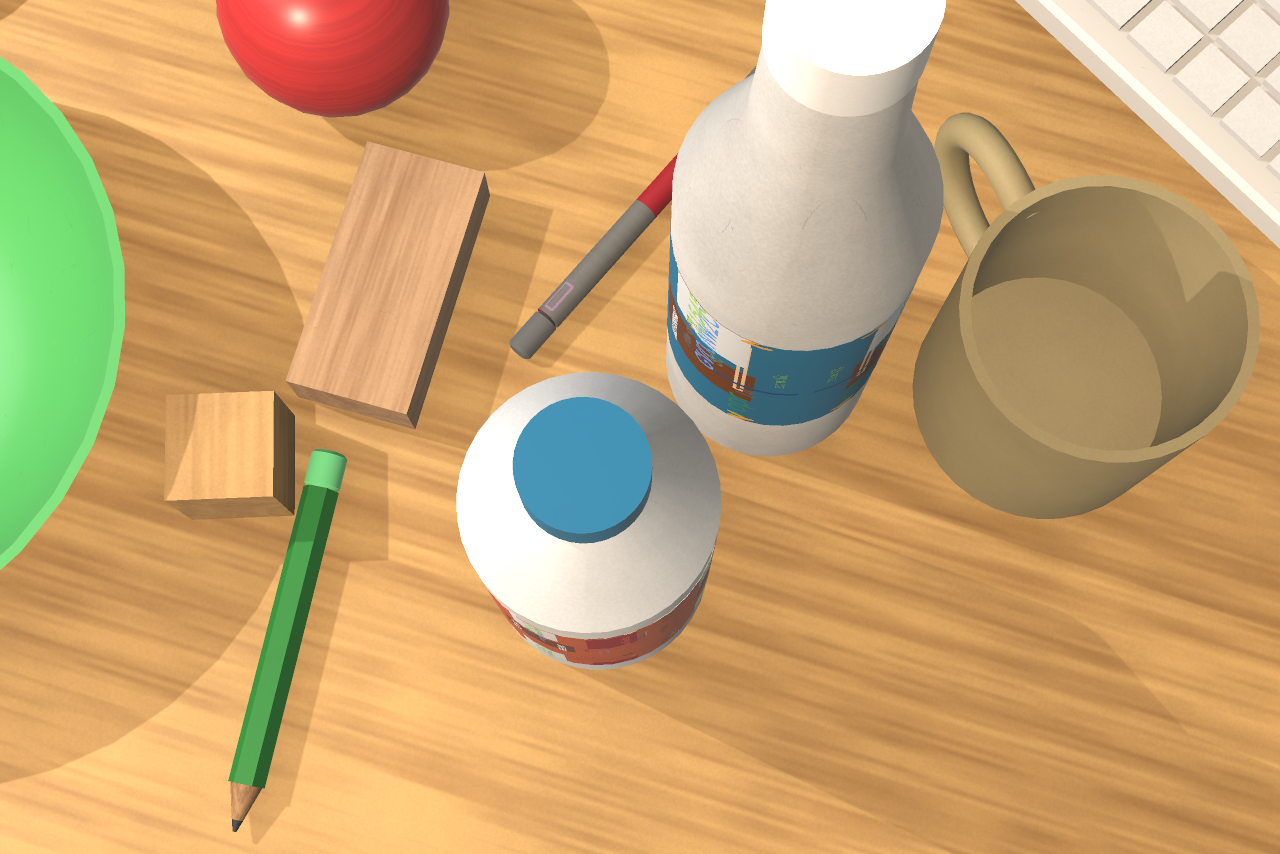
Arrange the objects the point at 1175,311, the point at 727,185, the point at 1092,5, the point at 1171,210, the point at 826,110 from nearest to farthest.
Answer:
the point at 826,110, the point at 727,185, the point at 1171,210, the point at 1175,311, the point at 1092,5

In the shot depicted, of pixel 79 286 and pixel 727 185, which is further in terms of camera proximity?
pixel 79 286

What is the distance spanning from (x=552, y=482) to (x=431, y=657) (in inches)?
5.65

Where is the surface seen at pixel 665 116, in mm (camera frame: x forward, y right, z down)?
(535, 8, -96)

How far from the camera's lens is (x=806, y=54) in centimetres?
28.9

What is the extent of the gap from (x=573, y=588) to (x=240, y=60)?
0.20 meters

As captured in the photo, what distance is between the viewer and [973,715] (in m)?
0.49

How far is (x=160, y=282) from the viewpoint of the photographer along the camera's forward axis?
1.716ft

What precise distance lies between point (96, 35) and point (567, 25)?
0.15m

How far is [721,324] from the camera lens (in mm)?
399

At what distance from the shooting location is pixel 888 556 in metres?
0.50

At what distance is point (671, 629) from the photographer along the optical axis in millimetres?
462

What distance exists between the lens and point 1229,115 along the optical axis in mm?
515

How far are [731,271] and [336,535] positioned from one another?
185 millimetres

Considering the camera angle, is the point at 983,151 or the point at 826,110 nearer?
the point at 826,110

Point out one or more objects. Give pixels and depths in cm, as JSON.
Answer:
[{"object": "bottle", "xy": [801, 223], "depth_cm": 34.8}, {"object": "block", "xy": [389, 285], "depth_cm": 50.3}]

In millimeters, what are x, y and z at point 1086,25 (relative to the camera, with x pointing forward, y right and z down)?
(526, 135, -122)

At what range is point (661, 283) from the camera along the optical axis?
52.2 cm
